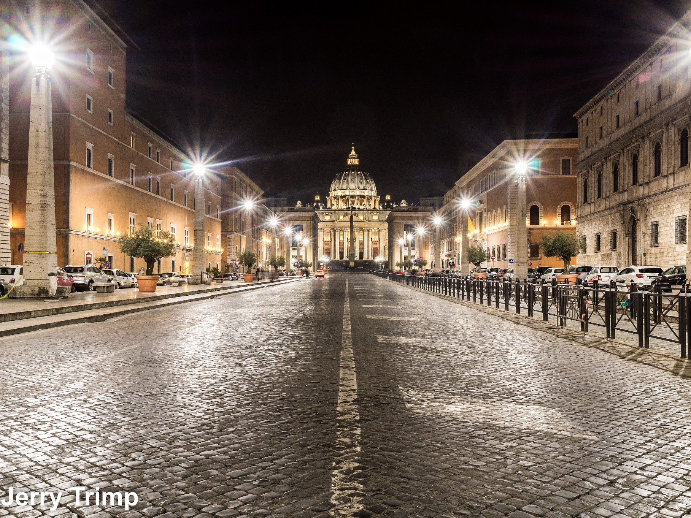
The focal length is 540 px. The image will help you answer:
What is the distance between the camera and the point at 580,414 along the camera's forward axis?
16.6 feet

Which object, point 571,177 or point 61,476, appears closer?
point 61,476

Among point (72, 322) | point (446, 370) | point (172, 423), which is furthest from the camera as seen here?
point (72, 322)

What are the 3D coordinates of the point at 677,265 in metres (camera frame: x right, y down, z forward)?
(21.13, 0.39, 34.04)

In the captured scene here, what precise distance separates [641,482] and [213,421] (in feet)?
11.0

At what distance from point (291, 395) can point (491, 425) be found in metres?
2.16

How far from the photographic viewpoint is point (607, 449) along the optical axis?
161 inches

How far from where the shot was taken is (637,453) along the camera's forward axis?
4006 millimetres

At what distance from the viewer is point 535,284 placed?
16075 mm

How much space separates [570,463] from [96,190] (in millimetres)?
43783

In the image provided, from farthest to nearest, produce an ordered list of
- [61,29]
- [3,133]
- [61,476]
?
[61,29] > [3,133] > [61,476]

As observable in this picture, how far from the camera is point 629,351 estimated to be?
9310 millimetres

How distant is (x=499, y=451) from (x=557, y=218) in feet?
206

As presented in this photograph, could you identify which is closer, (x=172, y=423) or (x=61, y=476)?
(x=61, y=476)

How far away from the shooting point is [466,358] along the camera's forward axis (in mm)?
8392

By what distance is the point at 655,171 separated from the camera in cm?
3812

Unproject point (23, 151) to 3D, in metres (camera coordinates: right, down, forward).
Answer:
(-21.94, -7.37, 37.04)

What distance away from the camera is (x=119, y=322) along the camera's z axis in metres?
14.3

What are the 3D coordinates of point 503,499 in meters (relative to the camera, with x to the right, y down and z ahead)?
(0.94, 1.43, 3.19)

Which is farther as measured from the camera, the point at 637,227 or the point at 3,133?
the point at 637,227

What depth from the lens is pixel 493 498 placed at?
320 centimetres

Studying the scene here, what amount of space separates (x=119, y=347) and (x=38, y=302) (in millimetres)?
10512

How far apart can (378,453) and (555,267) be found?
53685 millimetres
